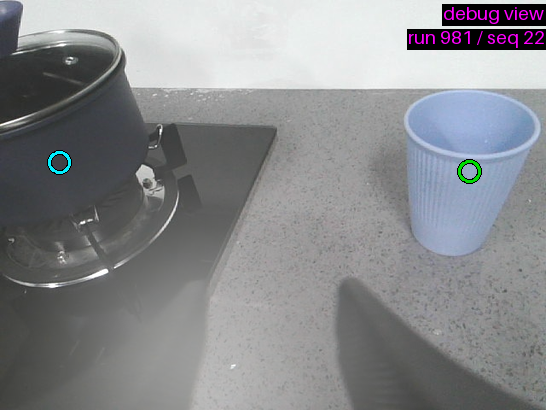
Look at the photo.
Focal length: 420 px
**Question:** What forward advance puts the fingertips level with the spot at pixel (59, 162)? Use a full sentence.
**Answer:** Moving straight along its axis, the tool tip reaches the level of the spot at pixel (59, 162) after 18.0 cm.

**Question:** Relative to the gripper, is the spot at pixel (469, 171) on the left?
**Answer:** No

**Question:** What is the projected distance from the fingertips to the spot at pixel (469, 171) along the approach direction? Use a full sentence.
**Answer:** Looking down the gripper's axis, the fingertips are behind the spot at pixel (469, 171) by 14.9 cm.

